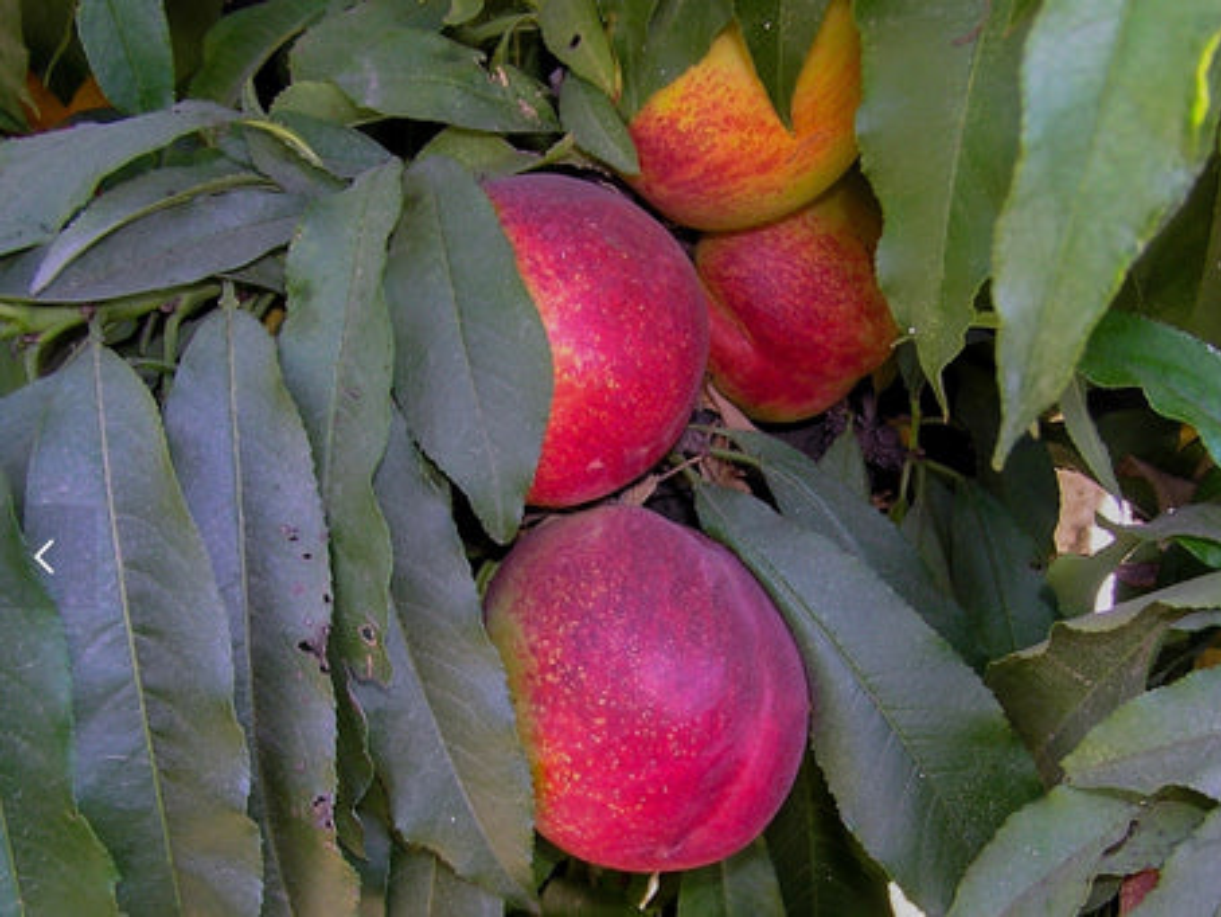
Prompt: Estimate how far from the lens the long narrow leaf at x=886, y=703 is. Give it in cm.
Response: 48.0

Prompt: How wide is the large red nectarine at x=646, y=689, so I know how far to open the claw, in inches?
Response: 3.0

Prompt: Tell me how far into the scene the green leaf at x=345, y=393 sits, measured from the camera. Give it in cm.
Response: 44.4

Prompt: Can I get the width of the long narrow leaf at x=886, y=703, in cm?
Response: 3.4

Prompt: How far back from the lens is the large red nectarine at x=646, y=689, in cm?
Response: 45.9

